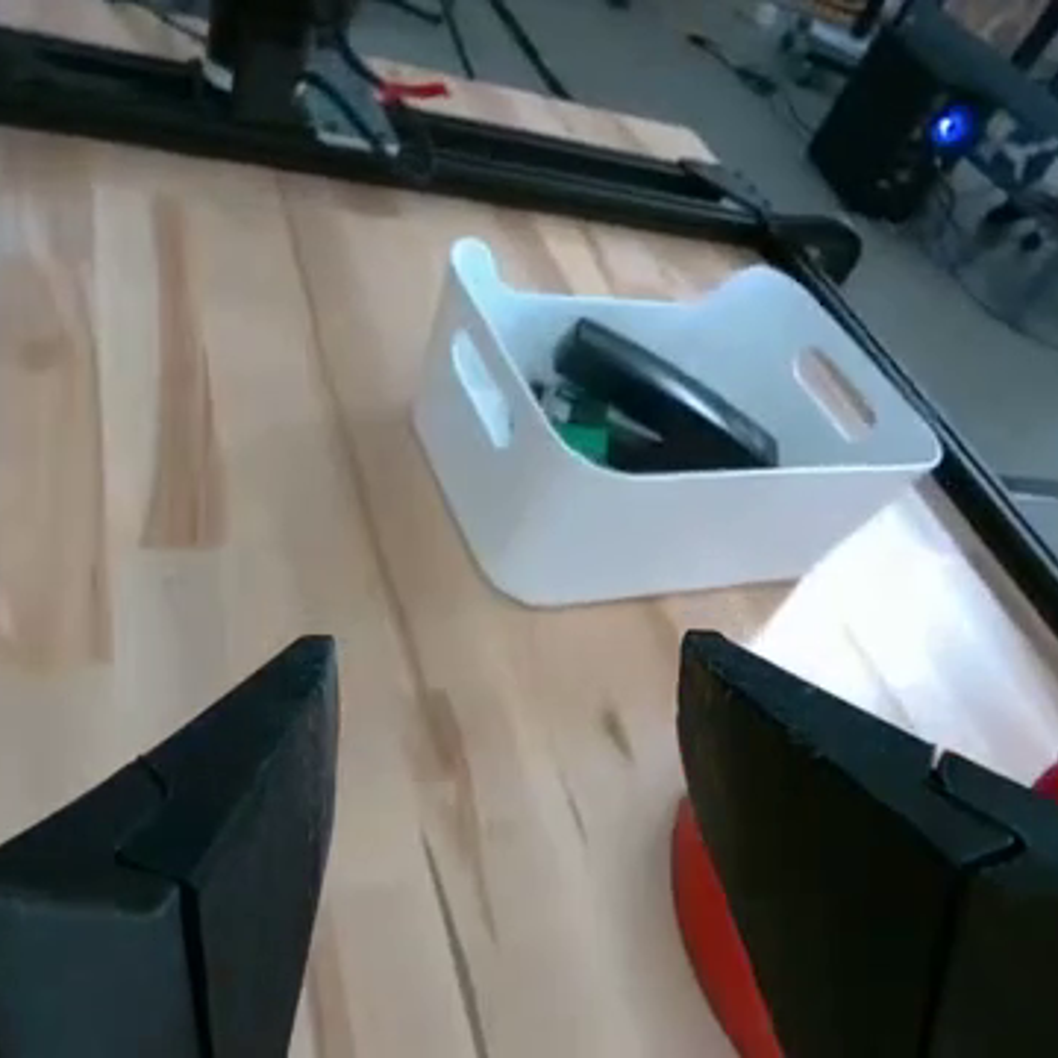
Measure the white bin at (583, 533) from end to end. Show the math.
True size ~ 21.6 cm
Edge pixels: (415, 413), (932, 464)
Apparent size = sqrt((932 - 415)**2 + (464 - 413)**2) = 520 px
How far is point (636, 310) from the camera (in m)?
0.45
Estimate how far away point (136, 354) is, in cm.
40.4
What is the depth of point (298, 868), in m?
0.09
